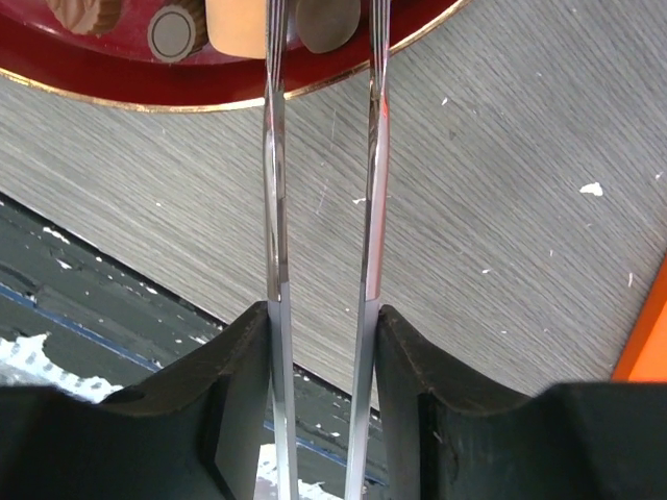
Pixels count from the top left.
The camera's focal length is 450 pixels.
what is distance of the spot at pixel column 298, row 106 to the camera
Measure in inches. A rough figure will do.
7 in

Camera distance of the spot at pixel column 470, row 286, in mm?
245 mm

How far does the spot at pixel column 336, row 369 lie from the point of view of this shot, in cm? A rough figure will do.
29 cm

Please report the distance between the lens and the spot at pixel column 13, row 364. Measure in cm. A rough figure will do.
30 cm

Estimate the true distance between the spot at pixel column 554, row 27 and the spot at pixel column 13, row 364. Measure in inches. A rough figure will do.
14 in

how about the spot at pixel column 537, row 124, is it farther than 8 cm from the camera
Yep

